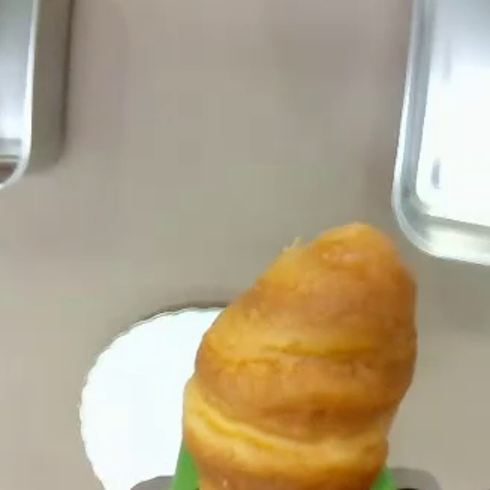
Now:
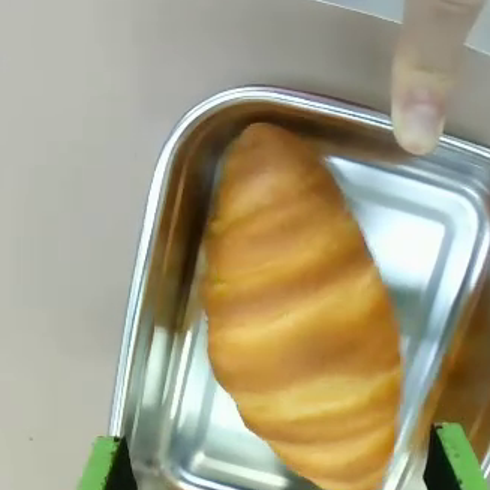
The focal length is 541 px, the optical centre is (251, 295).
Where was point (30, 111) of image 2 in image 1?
out of view
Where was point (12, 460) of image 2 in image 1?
[274, 229]
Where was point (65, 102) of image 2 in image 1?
out of view
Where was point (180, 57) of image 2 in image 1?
out of view
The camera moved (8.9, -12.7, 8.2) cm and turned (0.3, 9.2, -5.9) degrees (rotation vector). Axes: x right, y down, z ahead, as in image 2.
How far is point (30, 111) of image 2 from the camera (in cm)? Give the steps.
In image 1: out of view, so can't triangulate
Estimated depth ≈ 20.1 cm
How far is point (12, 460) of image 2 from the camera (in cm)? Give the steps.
In image 1: (274, 229)
Lens distortion: too large to triangulate
Estimated depth ≈ 25.5 cm
